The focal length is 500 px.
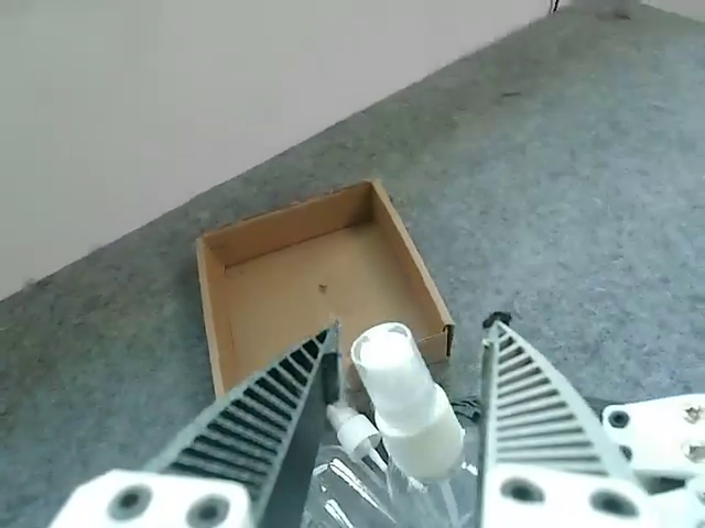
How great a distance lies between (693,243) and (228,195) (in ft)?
1.30

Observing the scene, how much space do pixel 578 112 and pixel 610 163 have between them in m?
0.08

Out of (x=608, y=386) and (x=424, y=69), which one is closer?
(x=608, y=386)

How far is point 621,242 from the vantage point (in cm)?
38.3

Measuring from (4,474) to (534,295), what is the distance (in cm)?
38.8

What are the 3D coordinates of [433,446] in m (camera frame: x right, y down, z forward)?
(0.023, 0.052, 0.142)

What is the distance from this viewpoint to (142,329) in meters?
0.40

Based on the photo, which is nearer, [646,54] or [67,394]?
[67,394]

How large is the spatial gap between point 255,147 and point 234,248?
137 mm

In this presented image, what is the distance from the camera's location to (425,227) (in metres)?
0.42

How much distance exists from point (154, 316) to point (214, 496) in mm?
357

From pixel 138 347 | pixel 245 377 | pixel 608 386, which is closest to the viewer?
pixel 608 386

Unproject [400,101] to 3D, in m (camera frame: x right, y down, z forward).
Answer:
(0.054, -0.178, 0.550)

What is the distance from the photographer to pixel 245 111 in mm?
473

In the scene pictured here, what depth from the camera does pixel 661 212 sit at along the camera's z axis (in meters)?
0.40

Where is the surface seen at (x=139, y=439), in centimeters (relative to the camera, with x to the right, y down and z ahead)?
(-14.3, 11.9, 33.7)

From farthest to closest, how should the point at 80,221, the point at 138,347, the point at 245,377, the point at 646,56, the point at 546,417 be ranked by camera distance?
1. the point at 646,56
2. the point at 80,221
3. the point at 138,347
4. the point at 245,377
5. the point at 546,417

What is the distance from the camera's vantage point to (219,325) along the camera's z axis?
353mm

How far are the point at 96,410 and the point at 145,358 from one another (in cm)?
4.8

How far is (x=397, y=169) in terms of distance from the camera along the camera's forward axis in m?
0.47

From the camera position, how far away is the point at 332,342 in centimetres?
12.6

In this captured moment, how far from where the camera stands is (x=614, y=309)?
0.35m

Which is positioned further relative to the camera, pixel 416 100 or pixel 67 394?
pixel 416 100
